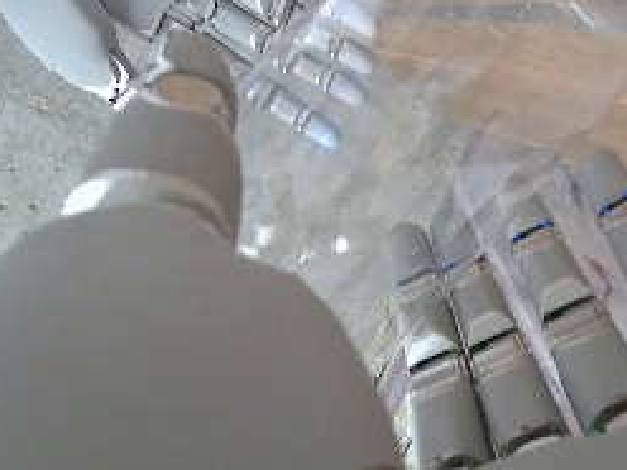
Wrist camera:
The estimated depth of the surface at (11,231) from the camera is 0.808 metres.
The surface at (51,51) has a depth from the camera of 0.342 metres.
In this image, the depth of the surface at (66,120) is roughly 0.792 metres.
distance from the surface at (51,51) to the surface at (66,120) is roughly 0.476 metres
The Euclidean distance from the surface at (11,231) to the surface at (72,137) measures 0.128 metres.
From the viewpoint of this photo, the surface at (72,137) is 0.798 metres away.
